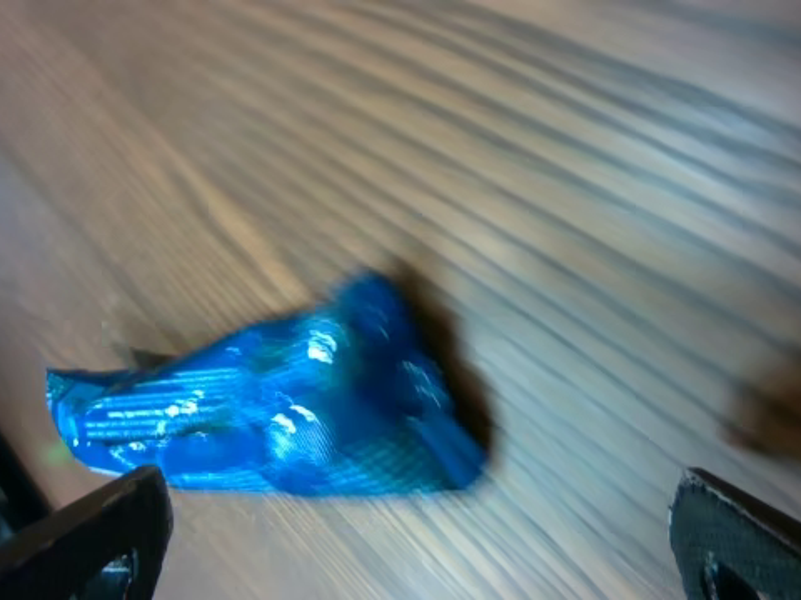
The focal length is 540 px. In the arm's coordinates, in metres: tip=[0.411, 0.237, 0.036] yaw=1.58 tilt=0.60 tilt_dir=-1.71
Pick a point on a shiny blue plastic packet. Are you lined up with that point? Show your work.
Shiny blue plastic packet: at (301, 410)
Spot straight below the gripper: (516, 397)
Gap right in the picture ≈ -0.042 m
Gap up in the picture ≈ -0.005 m
Picture right, in the arm's axes = (cos(yaw), sin(yaw)) = (cos(1.58), sin(1.58)) = (-0.009, 1.000)
Picture up, in the arm's axes = (-sin(yaw), cos(yaw)) = (-1.000, -0.009)
Move = gap right × picture right + gap up × picture up = -0.042 × (-0.009, 1.000) + (-0.005) × (-1.000, -0.009) = (0.005, -0.042) m
Goal = tip + move = (0.411, 0.237) + (0.005, -0.042) = (0.416, 0.195) m
Distance to move = √(0.005² + (-0.042)²) = 0.042 m
Lined up (within 0.02 m)? 0.042 ≥ 0.02, so no
